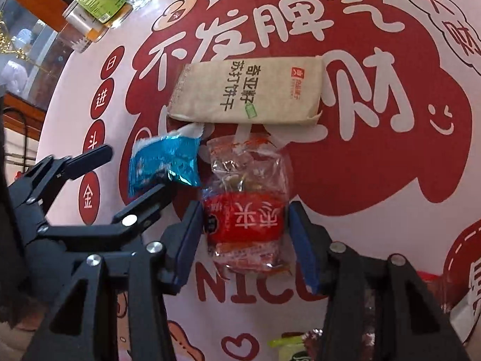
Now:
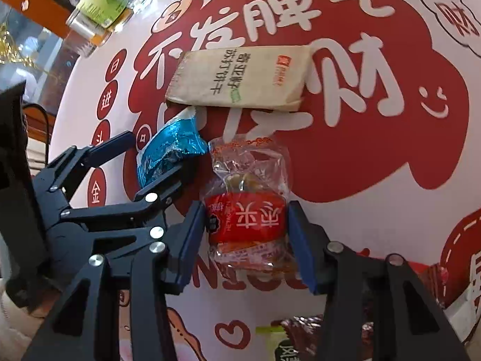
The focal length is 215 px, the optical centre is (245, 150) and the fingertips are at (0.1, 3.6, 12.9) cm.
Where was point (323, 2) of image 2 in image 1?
[336, 12]
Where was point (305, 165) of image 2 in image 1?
[319, 179]
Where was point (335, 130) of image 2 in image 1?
[349, 144]
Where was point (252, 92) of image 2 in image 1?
[268, 106]
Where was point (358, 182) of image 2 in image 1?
[369, 197]
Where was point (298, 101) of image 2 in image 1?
[317, 115]
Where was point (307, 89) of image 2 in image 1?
[322, 101]
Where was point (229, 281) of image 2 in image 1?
[238, 295]
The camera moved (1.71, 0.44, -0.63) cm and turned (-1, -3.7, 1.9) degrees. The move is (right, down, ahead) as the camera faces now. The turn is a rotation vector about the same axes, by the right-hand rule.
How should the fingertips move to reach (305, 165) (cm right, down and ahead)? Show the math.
In image 1: (319, 179)
Lens distortion: small
With the camera's turn undone = (319, 179) rotated by (1, 3.7, -1.9) degrees = (336, 173)
Disparity in x = 336 - 305 = 31 px
Pixels from centre = 336 - 245 = 91 px
Depth = (focal length * move right - pixels from centre * move ahead) / disparity = (215 * 1.71 - 91 * (-0.63)) / 31 = (367.65 - (-57.33)) / 31 = 424.98 / 31 = 13.7 cm
Right of the camera: about 4.0 cm
Down from the camera: about 1.0 cm
Offset = (right, down, depth) - fingertips = (4.0, 1.0, 13.7) - (0.1, 3.6, 12.9) = (3.9, -2.6, 0.8) cm
Between the fingers? no
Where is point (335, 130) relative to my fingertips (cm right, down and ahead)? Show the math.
In image 1: (349, 144)
Lens distortion: too large to triangulate
Estimated depth: about 12.7 cm
Right of the camera: about 5.7 cm
Down from the camera: about -1.3 cm
Offset = (right, down, depth) - fingertips = (5.7, -1.3, 12.7) - (0.1, 3.6, 12.9) = (5.6, -4.9, -0.2) cm
Between the fingers? no
